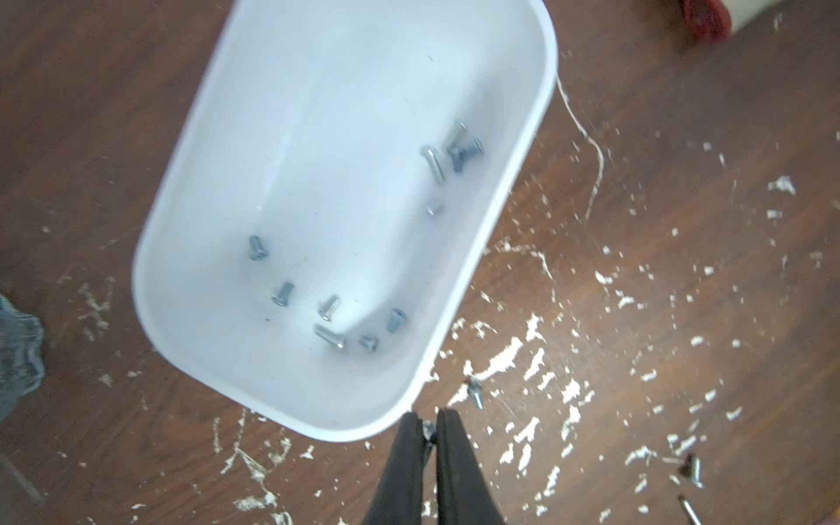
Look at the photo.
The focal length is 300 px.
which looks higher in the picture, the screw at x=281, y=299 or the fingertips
the screw at x=281, y=299
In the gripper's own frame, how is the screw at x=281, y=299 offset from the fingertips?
left: 10.2 cm; down: 3.2 cm; forward: 11.4 cm
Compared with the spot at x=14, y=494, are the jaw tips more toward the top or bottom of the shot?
top
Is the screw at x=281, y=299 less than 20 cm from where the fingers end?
yes
